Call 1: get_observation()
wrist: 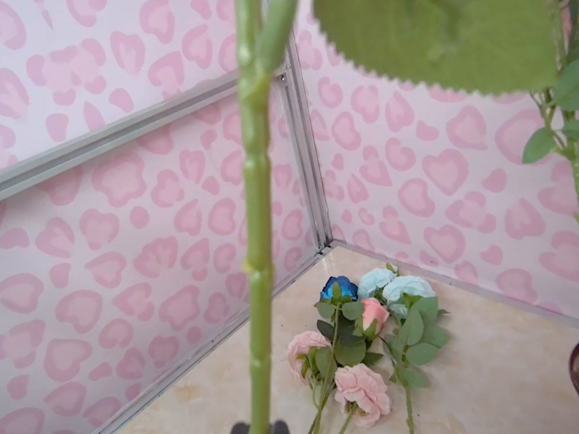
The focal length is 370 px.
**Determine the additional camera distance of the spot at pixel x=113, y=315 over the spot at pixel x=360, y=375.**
0.12 metres.

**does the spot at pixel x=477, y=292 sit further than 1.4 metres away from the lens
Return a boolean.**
False

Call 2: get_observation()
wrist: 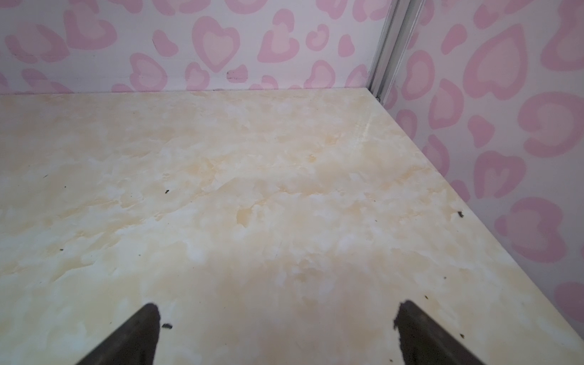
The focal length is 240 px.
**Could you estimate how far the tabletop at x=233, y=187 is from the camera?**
0.25 metres.

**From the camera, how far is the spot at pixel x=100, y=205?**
0.21 metres.

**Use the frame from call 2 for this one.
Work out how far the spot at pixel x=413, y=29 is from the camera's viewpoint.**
0.39 metres.

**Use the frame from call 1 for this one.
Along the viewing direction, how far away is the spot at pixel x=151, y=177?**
0.62 metres.

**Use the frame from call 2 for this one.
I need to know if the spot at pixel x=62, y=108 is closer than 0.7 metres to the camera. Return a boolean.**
True

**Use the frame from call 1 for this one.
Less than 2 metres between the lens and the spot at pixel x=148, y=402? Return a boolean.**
True

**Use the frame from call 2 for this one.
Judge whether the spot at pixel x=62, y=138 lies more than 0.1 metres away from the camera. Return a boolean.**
True

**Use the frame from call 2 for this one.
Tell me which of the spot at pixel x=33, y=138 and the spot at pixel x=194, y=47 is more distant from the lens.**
The spot at pixel x=194, y=47.

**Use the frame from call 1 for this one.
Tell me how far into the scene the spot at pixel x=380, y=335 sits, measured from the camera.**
0.62 metres.

